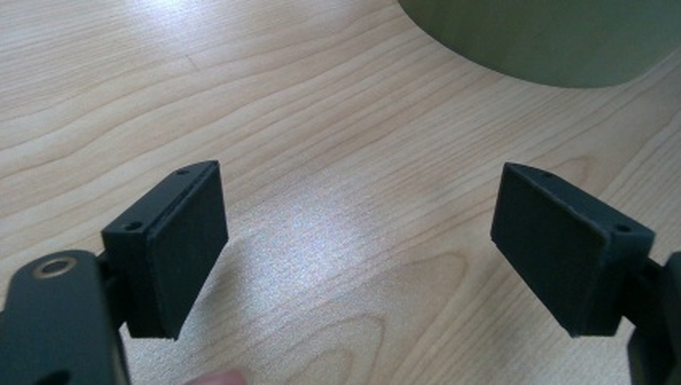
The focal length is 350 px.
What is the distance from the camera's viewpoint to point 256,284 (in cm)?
10.6

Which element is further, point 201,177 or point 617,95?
point 617,95

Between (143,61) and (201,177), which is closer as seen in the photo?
(201,177)

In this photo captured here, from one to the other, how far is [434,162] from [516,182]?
4.7cm

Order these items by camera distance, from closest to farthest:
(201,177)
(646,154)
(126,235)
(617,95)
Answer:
(126,235) < (201,177) < (646,154) < (617,95)

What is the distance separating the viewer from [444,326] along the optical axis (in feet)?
0.343

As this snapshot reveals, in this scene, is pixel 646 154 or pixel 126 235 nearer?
pixel 126 235

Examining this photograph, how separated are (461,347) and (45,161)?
0.500 ft

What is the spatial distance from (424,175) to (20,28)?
193 mm

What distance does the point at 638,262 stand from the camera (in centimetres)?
6.6

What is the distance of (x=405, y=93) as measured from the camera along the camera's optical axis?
0.518 feet

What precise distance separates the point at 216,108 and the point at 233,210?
5.0 centimetres

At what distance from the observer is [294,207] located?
12.1 cm

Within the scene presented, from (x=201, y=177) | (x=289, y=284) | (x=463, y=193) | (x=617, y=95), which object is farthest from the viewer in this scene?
(x=617, y=95)

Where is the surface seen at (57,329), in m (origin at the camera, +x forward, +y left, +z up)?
(0.051, 0.042, -0.020)

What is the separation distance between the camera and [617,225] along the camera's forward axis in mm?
68

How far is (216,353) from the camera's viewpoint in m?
0.095

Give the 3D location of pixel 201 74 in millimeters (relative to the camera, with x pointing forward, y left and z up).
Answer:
(153, 60, 52)

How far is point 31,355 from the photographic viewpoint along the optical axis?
1.86 inches

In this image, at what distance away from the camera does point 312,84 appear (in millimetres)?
156

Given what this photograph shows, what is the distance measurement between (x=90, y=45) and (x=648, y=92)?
0.271m

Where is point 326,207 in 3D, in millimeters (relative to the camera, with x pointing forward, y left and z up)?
(123, 4, -6)
